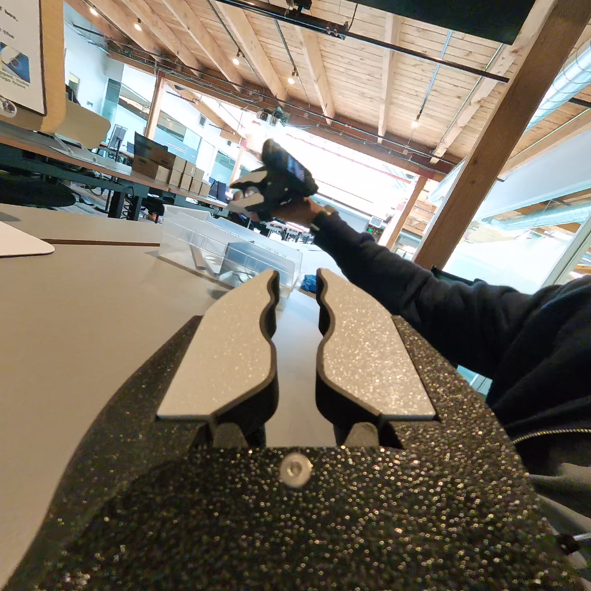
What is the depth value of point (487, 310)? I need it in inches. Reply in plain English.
Looking through the camera, point (487, 310) is about 17.0in away.
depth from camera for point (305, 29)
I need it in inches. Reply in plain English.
Seen from the camera, point (305, 29) lies at a depth of 137.0in.
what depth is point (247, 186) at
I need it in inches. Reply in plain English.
The z-distance from the camera to point (247, 186) is 21.3in.
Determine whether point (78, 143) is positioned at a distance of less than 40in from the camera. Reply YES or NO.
NO.
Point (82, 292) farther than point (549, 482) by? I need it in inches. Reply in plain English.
Point (82, 292) sits deeper in the scene than point (549, 482), by 2.9in.
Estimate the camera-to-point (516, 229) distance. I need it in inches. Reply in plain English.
The distance from the camera to point (516, 229) is 149.8in.
